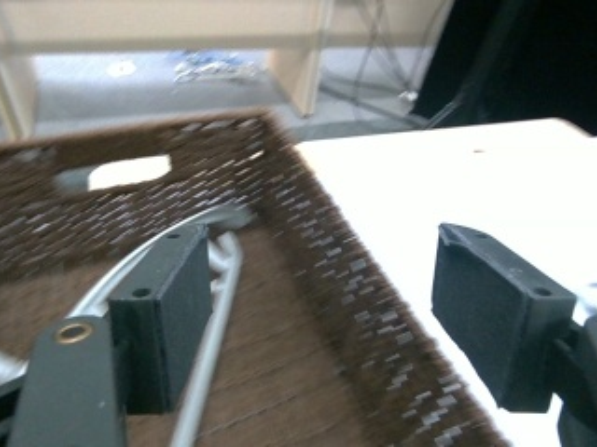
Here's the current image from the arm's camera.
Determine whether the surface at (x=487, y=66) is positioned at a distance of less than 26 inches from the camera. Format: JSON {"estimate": false}
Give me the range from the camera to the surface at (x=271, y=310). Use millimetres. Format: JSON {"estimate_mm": 331}
